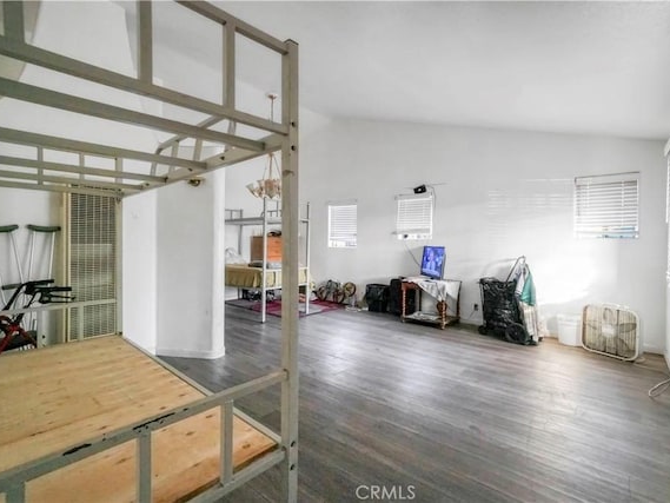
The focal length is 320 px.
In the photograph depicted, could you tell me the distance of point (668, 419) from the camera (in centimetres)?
224

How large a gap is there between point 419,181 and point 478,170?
39.5 inches

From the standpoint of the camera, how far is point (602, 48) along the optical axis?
2104mm

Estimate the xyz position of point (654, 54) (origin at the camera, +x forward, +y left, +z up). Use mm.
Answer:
(2028, -2128, 1310)

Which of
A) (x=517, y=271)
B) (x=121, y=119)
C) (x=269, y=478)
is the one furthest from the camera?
(x=517, y=271)

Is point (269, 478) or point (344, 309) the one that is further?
point (344, 309)

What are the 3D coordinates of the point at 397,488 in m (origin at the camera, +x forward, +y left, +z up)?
(1.68, -0.34, -1.26)

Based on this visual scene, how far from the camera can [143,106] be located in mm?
3483

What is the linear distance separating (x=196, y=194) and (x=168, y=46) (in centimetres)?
208

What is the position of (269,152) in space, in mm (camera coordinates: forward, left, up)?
(1160, 236, 358)

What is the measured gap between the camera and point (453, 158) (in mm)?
5131

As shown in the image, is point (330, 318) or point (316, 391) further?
point (330, 318)

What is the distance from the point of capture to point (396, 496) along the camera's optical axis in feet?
5.34

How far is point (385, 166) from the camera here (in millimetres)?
6020

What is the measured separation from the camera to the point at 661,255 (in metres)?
3.58

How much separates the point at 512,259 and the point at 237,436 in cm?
451

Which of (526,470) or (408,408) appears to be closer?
(526,470)

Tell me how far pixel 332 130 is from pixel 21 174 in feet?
19.1

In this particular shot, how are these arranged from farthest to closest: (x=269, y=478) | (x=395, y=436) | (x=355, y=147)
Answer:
1. (x=355, y=147)
2. (x=395, y=436)
3. (x=269, y=478)

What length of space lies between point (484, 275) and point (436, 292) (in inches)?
32.0

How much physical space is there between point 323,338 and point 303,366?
1.02m

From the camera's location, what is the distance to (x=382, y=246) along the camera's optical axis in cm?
614

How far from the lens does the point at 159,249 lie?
361 centimetres
